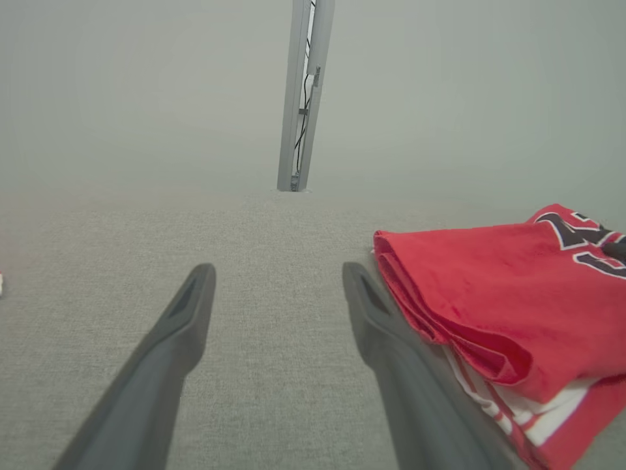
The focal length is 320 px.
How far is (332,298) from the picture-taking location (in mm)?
250

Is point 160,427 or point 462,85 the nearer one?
point 160,427

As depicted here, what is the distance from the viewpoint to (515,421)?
177mm

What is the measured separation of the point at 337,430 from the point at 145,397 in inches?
5.49

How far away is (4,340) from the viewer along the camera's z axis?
0.572 ft

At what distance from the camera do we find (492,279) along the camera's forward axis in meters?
0.249

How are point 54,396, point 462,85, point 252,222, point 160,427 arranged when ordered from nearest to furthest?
point 160,427
point 54,396
point 252,222
point 462,85

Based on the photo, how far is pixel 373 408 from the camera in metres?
0.181

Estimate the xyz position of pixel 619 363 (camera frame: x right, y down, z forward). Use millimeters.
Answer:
(196, 83, 207)

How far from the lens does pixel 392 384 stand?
0.071 m

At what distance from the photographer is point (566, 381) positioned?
0.606ft

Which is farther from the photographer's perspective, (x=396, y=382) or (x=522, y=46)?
(x=522, y=46)

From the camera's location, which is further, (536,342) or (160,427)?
(536,342)

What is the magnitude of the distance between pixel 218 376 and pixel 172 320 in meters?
0.123

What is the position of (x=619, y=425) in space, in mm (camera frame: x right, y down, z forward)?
(190, 118, 196)

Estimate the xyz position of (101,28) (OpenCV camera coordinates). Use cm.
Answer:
(-37.7, -37.1, 53.9)

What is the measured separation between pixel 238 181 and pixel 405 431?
2.333 feet

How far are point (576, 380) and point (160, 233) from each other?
0.339 m

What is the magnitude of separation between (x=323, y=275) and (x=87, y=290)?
0.184m

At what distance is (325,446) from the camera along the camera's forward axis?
6.30 inches

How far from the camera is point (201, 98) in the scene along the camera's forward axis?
0.629 metres

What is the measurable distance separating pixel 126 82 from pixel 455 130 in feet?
2.294

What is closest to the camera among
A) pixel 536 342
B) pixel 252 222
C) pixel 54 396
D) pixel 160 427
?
pixel 160 427
